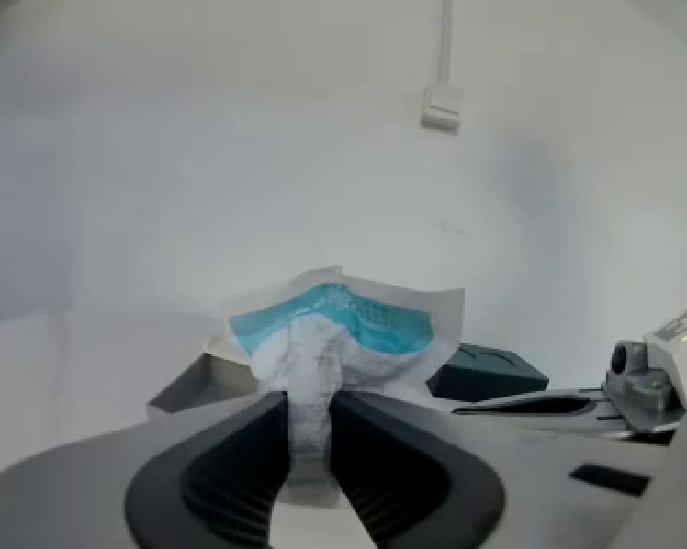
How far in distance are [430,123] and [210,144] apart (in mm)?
520

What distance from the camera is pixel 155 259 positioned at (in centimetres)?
61.9

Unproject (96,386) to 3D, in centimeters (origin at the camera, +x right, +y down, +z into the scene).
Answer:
(-33.2, 16.1, 28.2)

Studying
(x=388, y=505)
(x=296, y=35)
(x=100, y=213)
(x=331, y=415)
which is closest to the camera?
(x=388, y=505)

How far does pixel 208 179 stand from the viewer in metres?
0.591

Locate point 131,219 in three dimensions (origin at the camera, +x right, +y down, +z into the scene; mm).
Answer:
(-562, -144, 605)

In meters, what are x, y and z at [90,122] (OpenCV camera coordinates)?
(-0.750, -0.458, 0.564)

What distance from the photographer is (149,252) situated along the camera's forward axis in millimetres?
617

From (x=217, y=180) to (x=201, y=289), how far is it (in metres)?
0.269

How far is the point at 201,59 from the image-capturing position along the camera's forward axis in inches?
21.51

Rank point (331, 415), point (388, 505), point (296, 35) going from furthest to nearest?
point (296, 35) > point (331, 415) > point (388, 505)

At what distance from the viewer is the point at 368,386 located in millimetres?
103

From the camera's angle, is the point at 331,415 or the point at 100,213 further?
the point at 100,213

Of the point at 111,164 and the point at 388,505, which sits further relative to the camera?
the point at 111,164

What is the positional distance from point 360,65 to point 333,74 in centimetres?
6.9

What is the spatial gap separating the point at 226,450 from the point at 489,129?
0.738m

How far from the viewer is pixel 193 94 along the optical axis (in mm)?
560

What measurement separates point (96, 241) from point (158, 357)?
50.0cm

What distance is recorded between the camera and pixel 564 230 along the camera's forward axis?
599mm

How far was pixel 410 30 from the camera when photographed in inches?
21.16

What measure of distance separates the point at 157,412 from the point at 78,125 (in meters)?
0.938

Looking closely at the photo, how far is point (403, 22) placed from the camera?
1.754ft

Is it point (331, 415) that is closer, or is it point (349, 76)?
point (331, 415)
